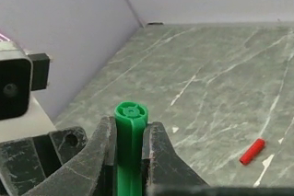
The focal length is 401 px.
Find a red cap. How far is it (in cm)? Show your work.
Position in the image: (253, 151)
Edges: (241, 164), (264, 139)
Size in the image = √((264 − 241)² + (164 − 139)²) = 34 px
Physical size ≈ 4.6 cm
Distance = focal length × physical size ÷ size in the image = 401 × 4.6 ÷ 34 = 54.3 cm
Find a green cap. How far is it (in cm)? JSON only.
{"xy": [127, 161], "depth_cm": 10.2}
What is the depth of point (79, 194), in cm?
8.0
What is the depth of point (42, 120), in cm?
24.3
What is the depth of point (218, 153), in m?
0.57
